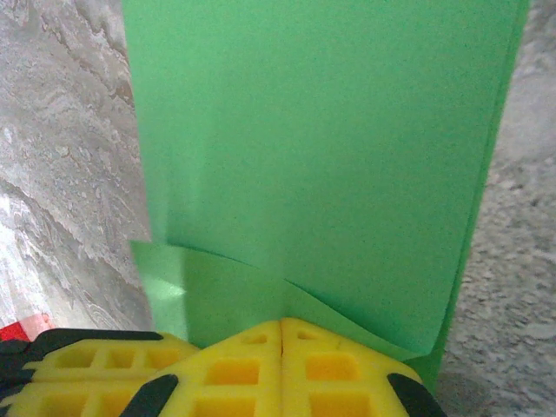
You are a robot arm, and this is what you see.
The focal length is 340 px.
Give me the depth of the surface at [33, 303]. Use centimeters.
The estimated depth of the surface at [33, 303] from the camera is 29.2cm.
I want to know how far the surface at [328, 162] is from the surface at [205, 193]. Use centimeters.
The direct distance between the surface at [328, 162] and the surface at [205, 193] works out to 4.4cm.
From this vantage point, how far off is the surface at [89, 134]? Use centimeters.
The range from the camera to the surface at [89, 134] is 13.9cm.
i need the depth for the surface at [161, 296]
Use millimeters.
From the viewpoint of this photo, the surface at [161, 296] is 136mm away.
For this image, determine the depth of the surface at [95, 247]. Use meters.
Relative to the camera, the surface at [95, 247] sits at a depth of 0.167m.
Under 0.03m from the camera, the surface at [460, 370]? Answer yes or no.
No
